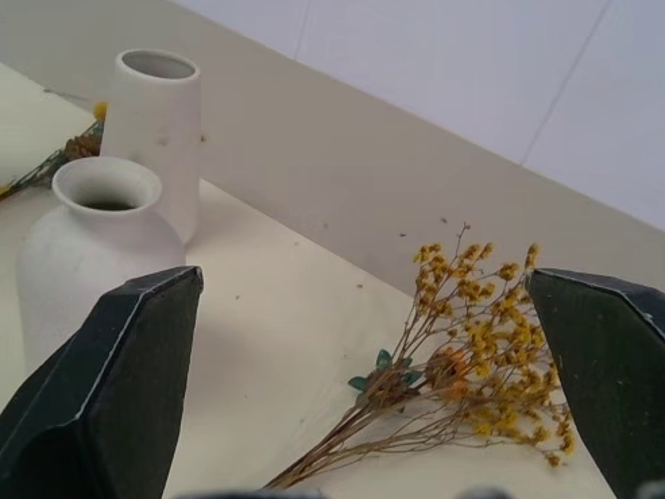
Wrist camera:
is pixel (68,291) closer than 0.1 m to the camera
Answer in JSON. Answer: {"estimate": false}
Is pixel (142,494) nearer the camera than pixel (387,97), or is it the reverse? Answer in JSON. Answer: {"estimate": "pixel (142,494)"}
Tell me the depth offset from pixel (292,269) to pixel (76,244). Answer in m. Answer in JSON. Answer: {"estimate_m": -0.223}
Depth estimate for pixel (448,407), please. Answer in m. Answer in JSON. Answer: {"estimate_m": 0.374}
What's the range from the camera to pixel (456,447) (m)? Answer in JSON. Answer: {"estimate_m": 0.354}
